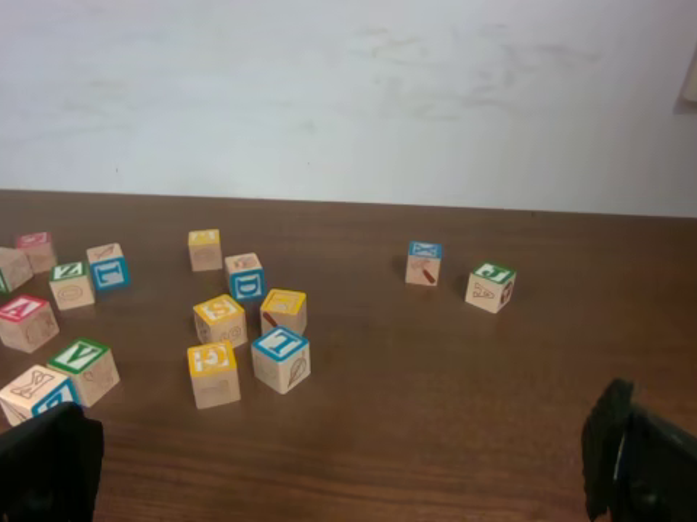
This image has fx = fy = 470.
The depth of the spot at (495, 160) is fifty-nine centimetres.
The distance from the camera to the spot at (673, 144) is fifty-seven centimetres.
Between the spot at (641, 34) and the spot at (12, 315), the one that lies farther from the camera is the spot at (641, 34).
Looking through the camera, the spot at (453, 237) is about fifty-six centimetres away.
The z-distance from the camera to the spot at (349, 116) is fifty-seven centimetres.
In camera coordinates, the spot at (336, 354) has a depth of thirty-seven centimetres.
